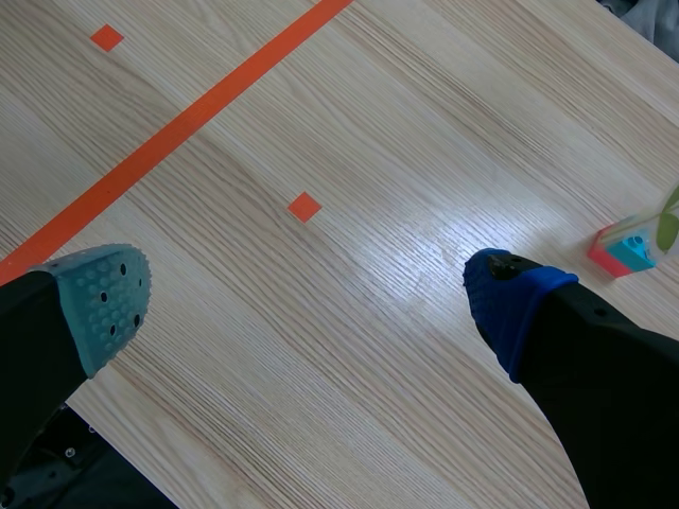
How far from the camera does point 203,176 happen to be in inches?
12.78

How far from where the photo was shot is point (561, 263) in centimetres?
35.8

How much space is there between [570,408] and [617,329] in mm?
21

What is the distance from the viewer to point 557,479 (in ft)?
1.016

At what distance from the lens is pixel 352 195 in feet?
1.121

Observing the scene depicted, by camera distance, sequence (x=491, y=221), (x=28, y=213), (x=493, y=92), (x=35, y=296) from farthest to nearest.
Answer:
(x=493, y=92) > (x=491, y=221) > (x=28, y=213) > (x=35, y=296)

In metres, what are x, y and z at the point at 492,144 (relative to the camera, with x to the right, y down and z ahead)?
(0.134, -0.098, 0.377)

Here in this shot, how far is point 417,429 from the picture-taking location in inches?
11.92

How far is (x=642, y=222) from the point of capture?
1.027 ft

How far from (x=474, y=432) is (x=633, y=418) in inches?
10.70

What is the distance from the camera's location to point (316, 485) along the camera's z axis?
0.282m

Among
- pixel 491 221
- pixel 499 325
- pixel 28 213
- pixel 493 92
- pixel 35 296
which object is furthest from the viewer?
pixel 493 92

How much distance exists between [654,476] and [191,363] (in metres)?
0.278

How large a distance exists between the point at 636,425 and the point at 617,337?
1.4cm

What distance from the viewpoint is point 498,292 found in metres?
0.102

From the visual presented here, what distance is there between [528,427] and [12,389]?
0.336 metres

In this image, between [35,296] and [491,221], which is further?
[491,221]

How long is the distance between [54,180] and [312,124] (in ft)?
0.662

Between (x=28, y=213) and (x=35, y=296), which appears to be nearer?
(x=35, y=296)

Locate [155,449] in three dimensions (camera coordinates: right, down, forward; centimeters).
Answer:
(-12.6, 13.1, 27.2)

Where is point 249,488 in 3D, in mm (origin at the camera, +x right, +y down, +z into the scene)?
(-64, 158, 275)

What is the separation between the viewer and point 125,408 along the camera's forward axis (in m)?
0.275

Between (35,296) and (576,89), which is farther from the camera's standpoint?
(576,89)
